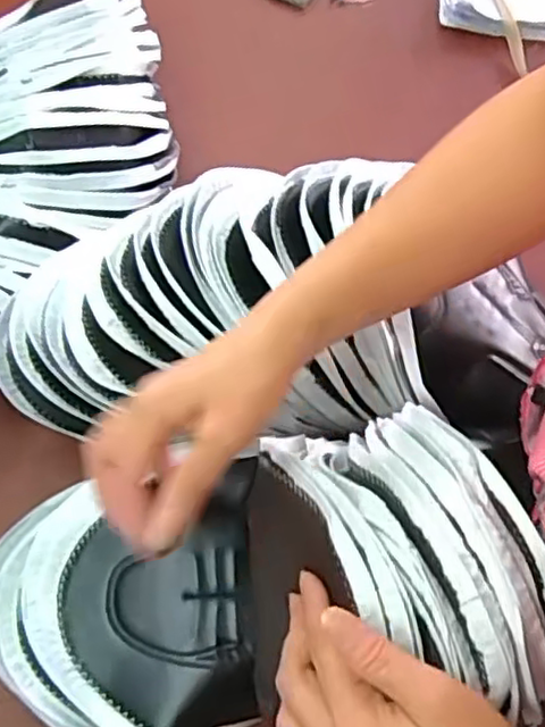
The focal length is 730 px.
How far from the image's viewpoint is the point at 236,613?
1.605ft

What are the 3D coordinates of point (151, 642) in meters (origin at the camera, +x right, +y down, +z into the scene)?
(-0.078, 0.178, 0.485)

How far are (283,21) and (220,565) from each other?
2.181 ft

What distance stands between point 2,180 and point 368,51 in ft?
1.627

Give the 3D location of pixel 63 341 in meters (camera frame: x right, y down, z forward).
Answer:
(-0.153, -0.018, 0.535)

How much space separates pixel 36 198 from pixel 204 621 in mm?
349

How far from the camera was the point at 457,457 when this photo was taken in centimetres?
41.1

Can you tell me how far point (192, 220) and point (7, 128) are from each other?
0.188m

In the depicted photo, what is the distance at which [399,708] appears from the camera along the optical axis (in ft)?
1.170

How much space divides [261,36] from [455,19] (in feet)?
0.766

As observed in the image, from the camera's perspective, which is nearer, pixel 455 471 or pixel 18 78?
pixel 455 471

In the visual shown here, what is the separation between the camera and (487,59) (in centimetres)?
85.6

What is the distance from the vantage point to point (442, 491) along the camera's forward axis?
0.401m

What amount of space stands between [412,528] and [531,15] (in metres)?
0.711

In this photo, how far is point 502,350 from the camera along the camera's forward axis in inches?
21.36

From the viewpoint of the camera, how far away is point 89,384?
0.524 metres

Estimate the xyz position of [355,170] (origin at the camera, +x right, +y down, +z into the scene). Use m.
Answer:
(0.066, -0.155, 0.573)

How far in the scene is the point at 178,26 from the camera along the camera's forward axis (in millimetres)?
830

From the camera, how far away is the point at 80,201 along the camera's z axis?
596mm
